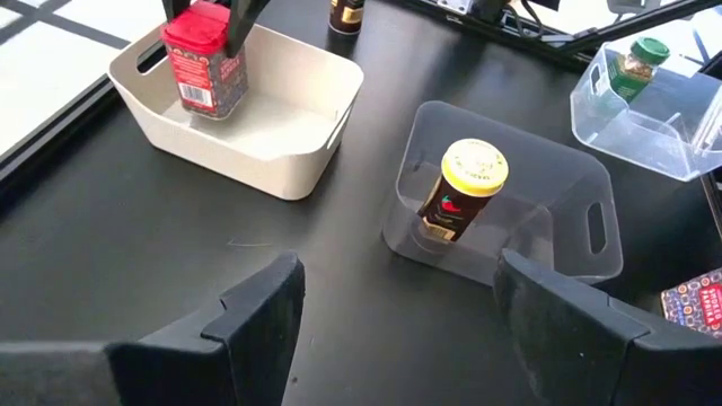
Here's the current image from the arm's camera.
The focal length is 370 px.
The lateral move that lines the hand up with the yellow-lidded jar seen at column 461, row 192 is 6.3 cm to the right.
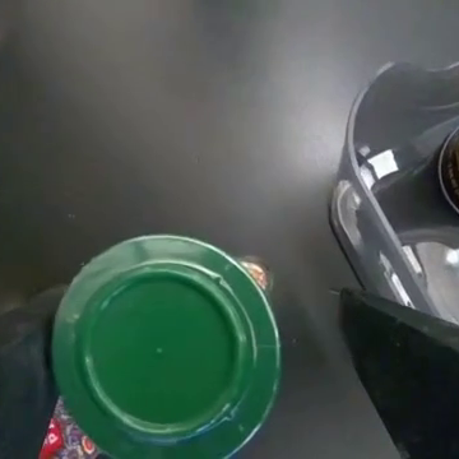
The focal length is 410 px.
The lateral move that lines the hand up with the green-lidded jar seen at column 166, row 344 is 1.1 cm to the left.
